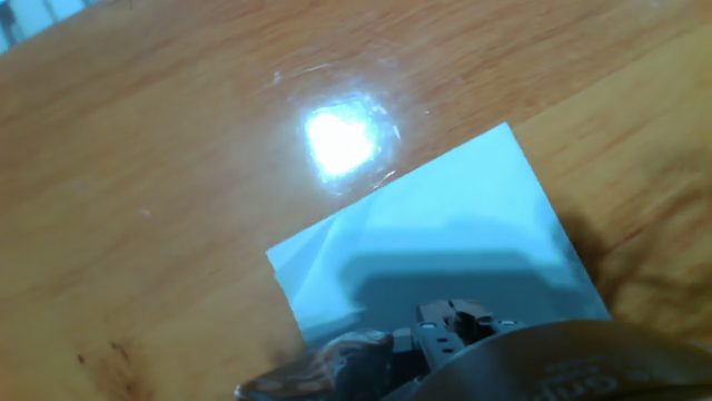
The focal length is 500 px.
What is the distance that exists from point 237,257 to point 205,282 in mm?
22

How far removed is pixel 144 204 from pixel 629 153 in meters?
0.262

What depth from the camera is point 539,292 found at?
271mm

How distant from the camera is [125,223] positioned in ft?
0.885

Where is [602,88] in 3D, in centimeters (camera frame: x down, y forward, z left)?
(-6.2, 27.4, -12.9)

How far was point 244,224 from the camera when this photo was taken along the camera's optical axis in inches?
10.66

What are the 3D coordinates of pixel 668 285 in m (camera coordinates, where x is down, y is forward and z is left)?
(0.044, 0.274, -0.165)

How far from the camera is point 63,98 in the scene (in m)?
0.268

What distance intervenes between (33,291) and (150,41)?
14.7 centimetres

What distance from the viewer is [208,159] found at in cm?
27.0

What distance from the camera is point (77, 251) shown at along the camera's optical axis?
269mm

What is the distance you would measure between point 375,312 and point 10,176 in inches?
8.16

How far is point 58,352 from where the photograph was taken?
27.0 cm

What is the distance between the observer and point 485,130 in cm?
27.3

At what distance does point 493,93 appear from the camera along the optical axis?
0.272 metres

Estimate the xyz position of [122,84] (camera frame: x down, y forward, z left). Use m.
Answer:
(-0.064, 0.269, 0.128)

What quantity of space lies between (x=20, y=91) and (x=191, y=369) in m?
0.173

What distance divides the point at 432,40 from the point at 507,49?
41mm
